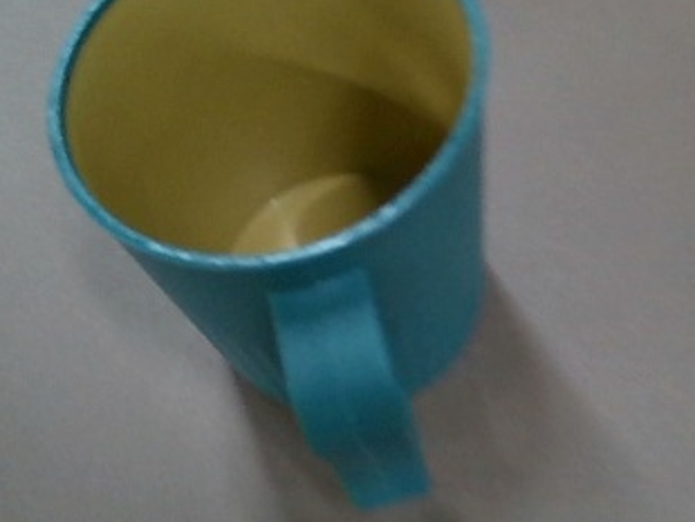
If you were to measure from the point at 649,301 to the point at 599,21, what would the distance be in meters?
0.102

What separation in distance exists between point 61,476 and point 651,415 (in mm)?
155

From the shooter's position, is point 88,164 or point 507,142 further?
point 507,142

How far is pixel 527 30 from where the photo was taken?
282 mm

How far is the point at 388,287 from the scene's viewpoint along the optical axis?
166 millimetres

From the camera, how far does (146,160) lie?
20.2cm

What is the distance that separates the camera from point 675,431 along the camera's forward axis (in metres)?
0.213

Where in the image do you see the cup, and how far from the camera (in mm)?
[281, 171], 252 mm

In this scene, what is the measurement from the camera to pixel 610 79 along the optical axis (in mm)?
267

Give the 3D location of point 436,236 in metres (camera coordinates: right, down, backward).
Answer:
(0.017, -0.005, -0.162)

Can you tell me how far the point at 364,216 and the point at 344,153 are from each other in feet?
0.063

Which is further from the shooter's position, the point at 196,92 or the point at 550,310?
the point at 550,310

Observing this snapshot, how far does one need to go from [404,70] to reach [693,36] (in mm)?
116

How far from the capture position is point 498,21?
0.286 metres

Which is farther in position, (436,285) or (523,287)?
(523,287)

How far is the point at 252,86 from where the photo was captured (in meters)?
0.221

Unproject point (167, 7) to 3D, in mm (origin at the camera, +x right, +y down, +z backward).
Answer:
(-38, -54, -188)

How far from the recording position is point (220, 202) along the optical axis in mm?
240
